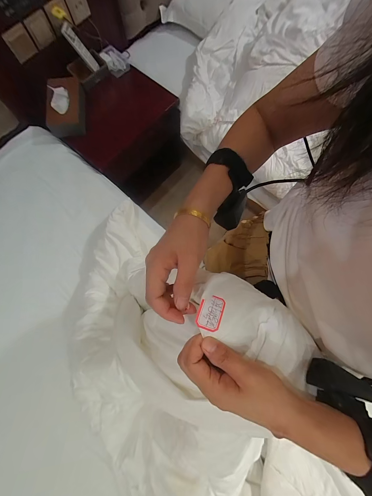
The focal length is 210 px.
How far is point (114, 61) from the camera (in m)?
0.935
